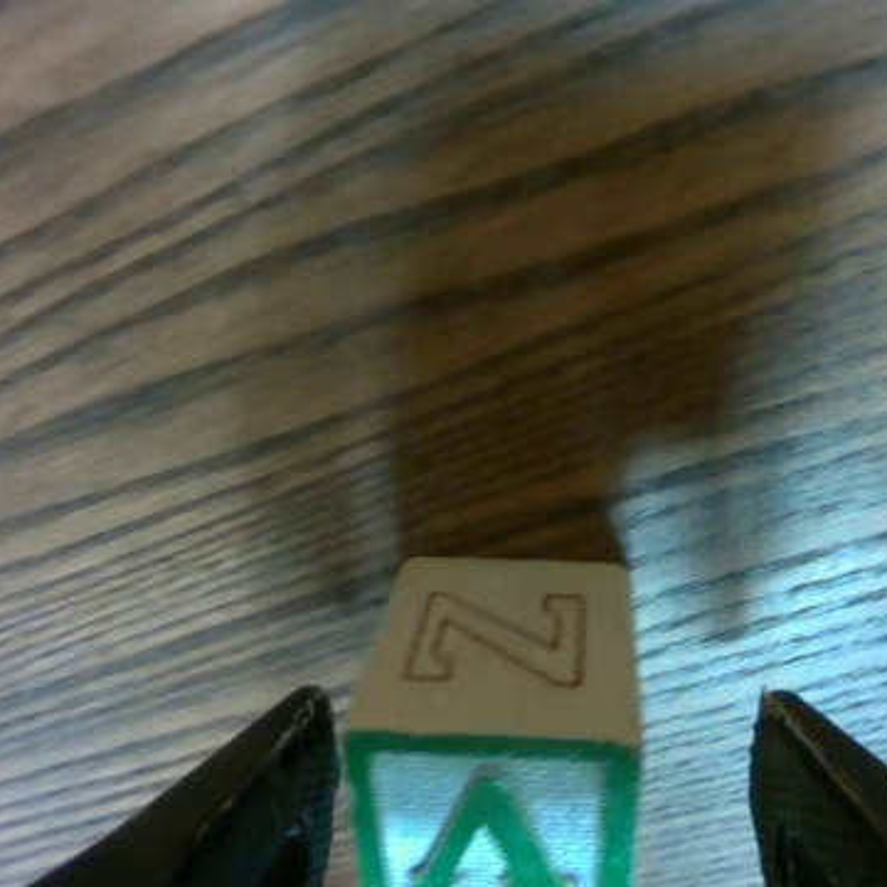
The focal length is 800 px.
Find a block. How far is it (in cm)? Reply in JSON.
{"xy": [494, 710], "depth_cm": 7.8}
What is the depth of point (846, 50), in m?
0.077
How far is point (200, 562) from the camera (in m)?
0.107
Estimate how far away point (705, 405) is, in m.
0.093
